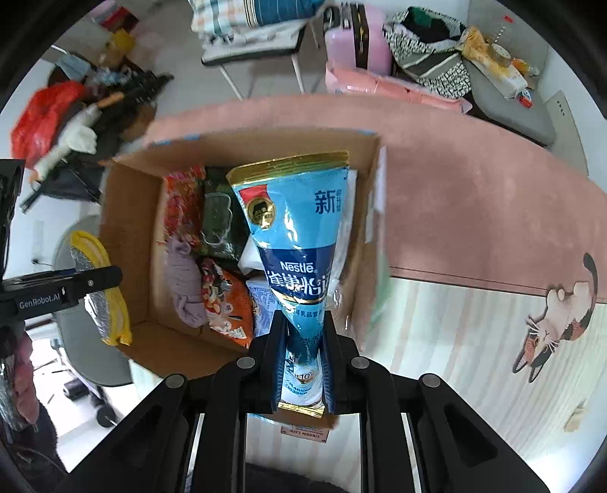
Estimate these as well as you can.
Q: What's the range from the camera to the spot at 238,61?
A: Approximately 66.1 centimeters.
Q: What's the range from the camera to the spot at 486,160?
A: Approximately 23.1 centimeters.
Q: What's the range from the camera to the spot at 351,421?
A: Approximately 28.3 centimeters.
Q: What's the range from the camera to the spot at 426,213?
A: Approximately 25.6 centimeters.
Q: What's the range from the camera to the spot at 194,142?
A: Approximately 19.6 centimeters.
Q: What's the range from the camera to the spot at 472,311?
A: Approximately 24.5 centimeters.
